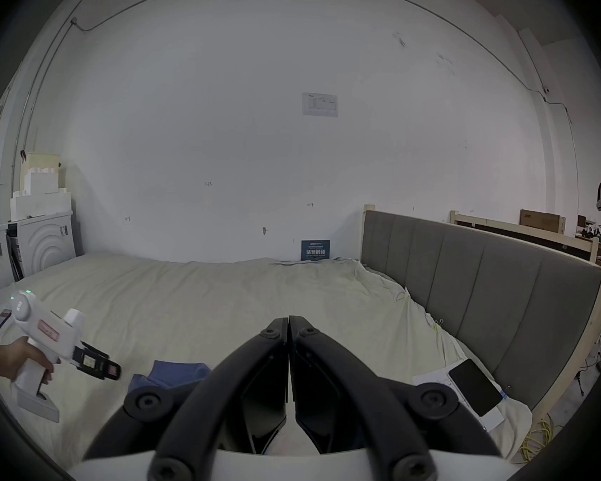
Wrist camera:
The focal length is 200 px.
Which lies at the greater depth: the surface at x=276, y=119 or the surface at x=254, y=317?
[A] the surface at x=276, y=119 [B] the surface at x=254, y=317
A
For the log: distance between the surface at x=222, y=242 and the surface at x=436, y=328?
[A] 27 centimetres [B] 114 centimetres [C] 232 centimetres [D] 56 centimetres
B
Camera-to-surface at x=222, y=242 range?
[A] 28 centimetres [B] 57 centimetres [C] 116 centimetres
C
Please tell me the depth of the surface at x=436, y=328 as seen from the camera.
[A] 29 centimetres [B] 46 centimetres
B
How far do you reckon the surface at x=308, y=128 is from the surface at x=276, y=119?
[A] 21 centimetres [B] 7 centimetres [C] 10 centimetres [D] 14 centimetres
A
I'd like to know the distance between the surface at x=354, y=219 and the surface at x=254, y=317.
[A] 89 centimetres [B] 63 centimetres
A
Quick one: depth of the surface at x=386, y=194?
[A] 123 centimetres [B] 193 centimetres
A
